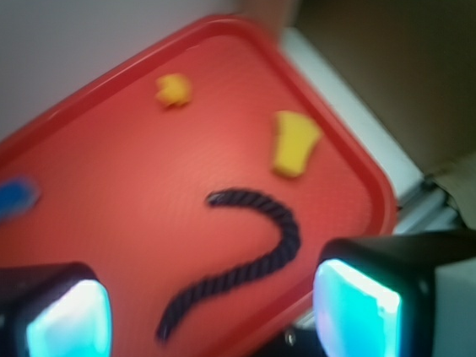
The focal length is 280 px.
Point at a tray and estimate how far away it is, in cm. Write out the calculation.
Pixel: (109, 189)
Endpoints: (74, 93), (262, 342)
Size in the image = sqrt((262 - 74)**2 + (342 - 93)**2) = 312 px
Physical size ~ 31.0 cm
Distance from the camera = focal length * physical size / size in the image = 280 * 31.0 / 312 = 27.8 cm
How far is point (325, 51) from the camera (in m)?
0.31
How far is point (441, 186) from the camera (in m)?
0.26
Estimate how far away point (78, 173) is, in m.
0.29
